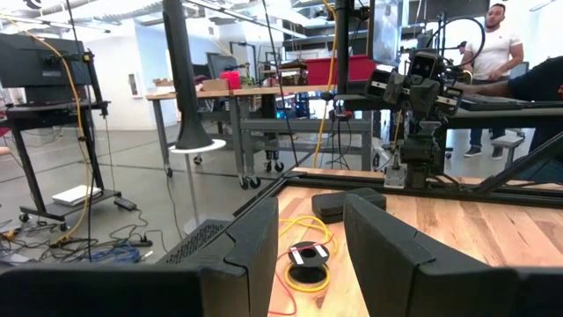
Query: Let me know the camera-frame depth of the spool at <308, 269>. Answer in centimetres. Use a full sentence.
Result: The depth of the spool at <308, 269> is 44.0 cm.
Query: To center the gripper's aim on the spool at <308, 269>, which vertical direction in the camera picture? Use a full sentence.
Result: In this camera frame, the fingers aim at the spool at <308, 269> once they move down.
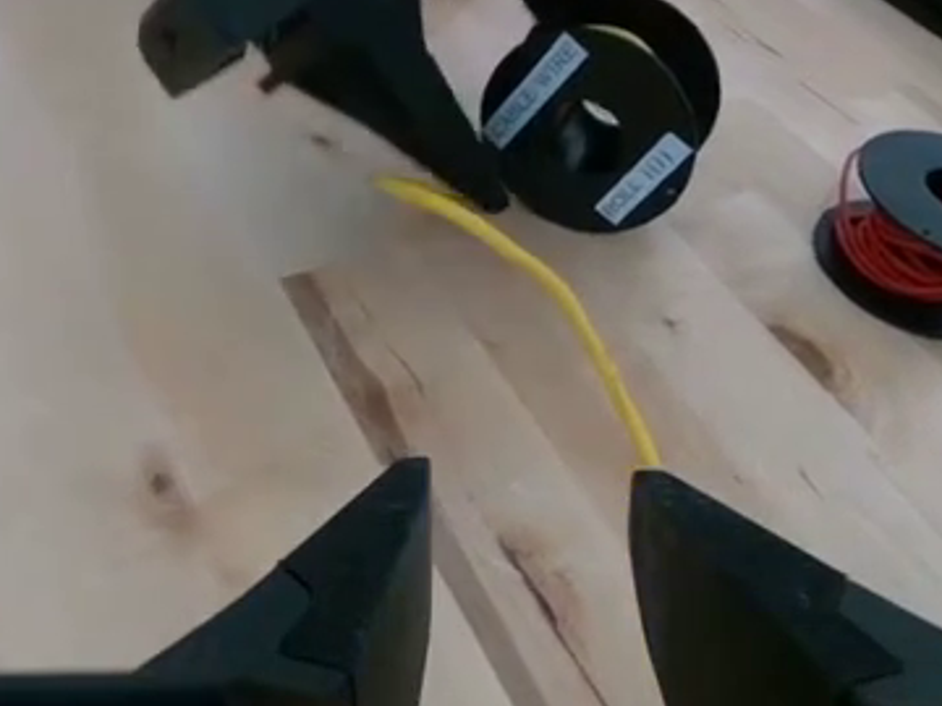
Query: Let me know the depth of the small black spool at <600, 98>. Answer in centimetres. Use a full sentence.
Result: The depth of the small black spool at <600, 98> is 24.6 cm.
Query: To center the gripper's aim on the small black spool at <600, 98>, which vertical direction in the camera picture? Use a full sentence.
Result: In this camera frame, the fingers aim at the small black spool at <600, 98> once they move up.
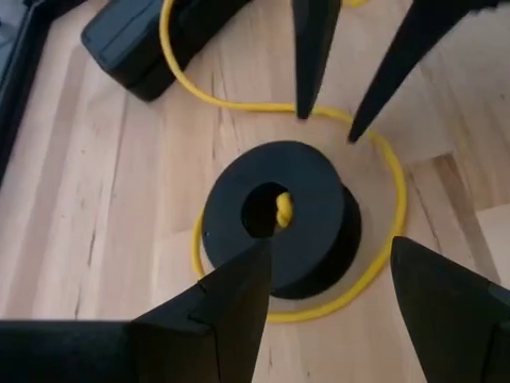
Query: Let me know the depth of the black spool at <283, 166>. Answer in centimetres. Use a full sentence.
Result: The depth of the black spool at <283, 166> is 15.3 cm.
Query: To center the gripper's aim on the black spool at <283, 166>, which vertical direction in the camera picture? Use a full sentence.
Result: In this camera frame, the fingers aim at the black spool at <283, 166> once they move up.
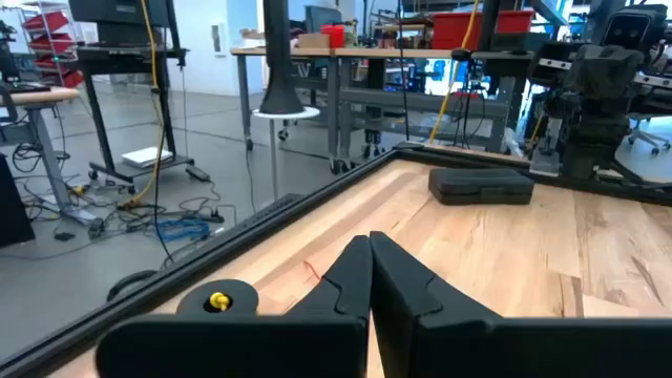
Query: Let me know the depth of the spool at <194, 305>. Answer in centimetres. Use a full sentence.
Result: The depth of the spool at <194, 305> is 28.6 cm.
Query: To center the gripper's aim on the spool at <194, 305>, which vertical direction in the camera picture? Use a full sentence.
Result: In this camera frame, the fingers aim at the spool at <194, 305> once they move down.
